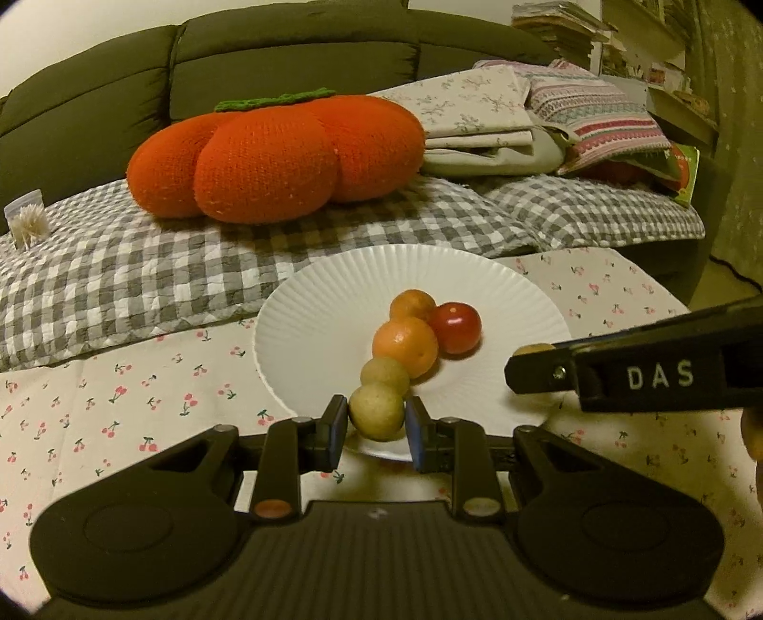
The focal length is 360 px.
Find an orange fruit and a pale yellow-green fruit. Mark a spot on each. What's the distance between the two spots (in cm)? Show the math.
Orange fruit: pixel (406, 338), depth ≈ 21.9 cm
Pale yellow-green fruit: pixel (377, 414), depth ≈ 14.7 cm
Offset in the image plane ≈ 3.4 cm
Depth offset = 21.9 - 14.7 = 7.2 cm
Total distance = √(offset in the image plane² + depth offset²) = √(3.4² + 7.2²) = 8.0 cm
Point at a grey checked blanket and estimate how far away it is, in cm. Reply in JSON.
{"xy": [115, 276], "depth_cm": 25.9}
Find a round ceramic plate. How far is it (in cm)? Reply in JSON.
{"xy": [316, 325], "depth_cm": 25.4}
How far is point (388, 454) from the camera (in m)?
0.150
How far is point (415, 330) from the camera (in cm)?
22.1
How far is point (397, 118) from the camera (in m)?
0.323
